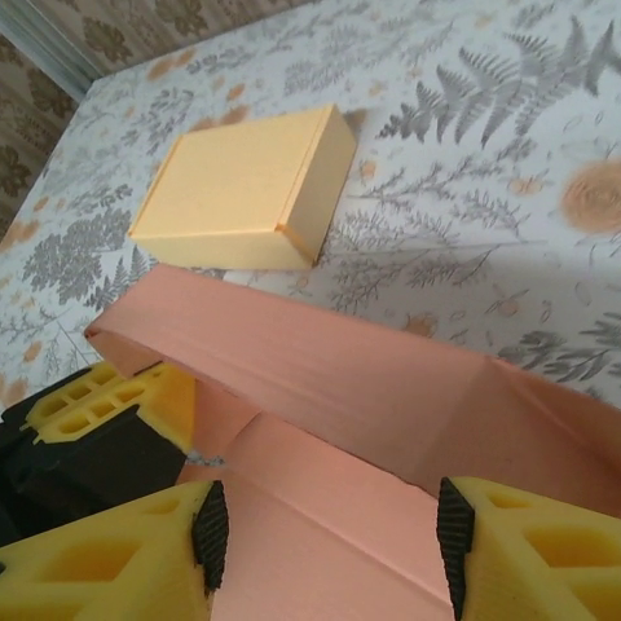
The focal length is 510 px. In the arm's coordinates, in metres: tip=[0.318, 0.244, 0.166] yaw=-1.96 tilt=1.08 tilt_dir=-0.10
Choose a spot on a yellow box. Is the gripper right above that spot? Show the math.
Yellow box: pixel (243, 194)
Spot straight below the gripper: (507, 570)
Error right in the picture ≈ -0.115 m
Error up in the picture ≈ 0.226 m
Picture right, in the arm's axes = (cos(yaw), sin(yaw)) = (cos(-1.96), sin(-1.96)) = (-0.379, -0.925)
Picture up, in the arm's axes = (-sin(yaw), cos(yaw)) = (0.925, -0.379)
Move = error right * picture right + error up * picture up = -0.115 * (-0.379, -0.925) + 0.226 * (0.925, -0.379) = (0.253, 0.021) m
Target = tip + move = (0.318, 0.244) + (0.253, 0.021) = (0.571, 0.265) m
Length of the move = sqrt(0.253^2 + 0.021^2) = 0.254 m
Lined up (within 0.02 m)? 0.254 >= 0.02, so no
